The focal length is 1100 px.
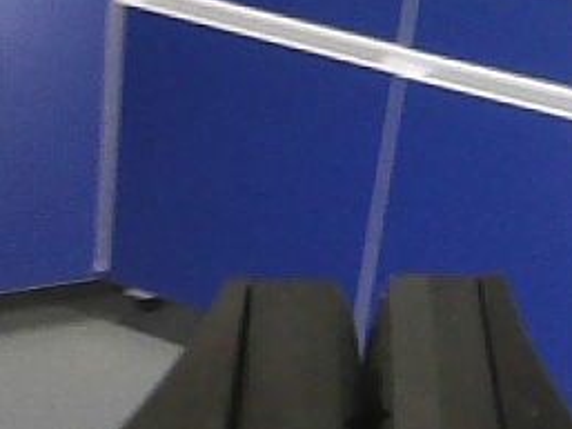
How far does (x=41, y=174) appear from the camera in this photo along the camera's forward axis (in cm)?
154.3

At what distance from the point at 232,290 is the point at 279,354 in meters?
0.014

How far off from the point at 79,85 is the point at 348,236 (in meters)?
0.414

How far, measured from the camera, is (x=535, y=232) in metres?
1.331

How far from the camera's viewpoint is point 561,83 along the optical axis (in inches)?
48.67

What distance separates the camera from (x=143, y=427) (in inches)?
3.59

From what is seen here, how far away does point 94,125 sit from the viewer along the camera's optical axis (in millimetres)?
1534

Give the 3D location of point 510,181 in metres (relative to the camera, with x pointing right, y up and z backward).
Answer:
(0.270, 0.039, -1.315)

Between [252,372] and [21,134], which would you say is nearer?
[252,372]

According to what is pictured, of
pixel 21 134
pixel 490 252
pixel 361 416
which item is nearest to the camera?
pixel 361 416

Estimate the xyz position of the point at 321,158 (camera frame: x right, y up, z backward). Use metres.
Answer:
(0.046, 0.071, -1.416)

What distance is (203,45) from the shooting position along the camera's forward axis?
1420 mm

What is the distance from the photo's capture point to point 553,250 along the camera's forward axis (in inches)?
52.48

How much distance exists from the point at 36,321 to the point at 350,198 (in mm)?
549

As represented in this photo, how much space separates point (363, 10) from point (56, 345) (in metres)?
0.688

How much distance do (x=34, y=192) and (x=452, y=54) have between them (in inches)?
24.61

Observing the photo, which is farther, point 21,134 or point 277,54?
point 21,134

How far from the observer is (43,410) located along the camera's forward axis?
1.526 m

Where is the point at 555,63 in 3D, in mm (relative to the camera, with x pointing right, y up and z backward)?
(306, 171, -1229)

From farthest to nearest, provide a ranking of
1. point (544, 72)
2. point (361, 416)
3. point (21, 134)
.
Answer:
1. point (21, 134)
2. point (544, 72)
3. point (361, 416)

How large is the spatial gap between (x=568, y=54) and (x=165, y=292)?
2.299 ft

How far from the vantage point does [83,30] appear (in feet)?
4.757

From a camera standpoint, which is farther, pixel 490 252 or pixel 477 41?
pixel 490 252
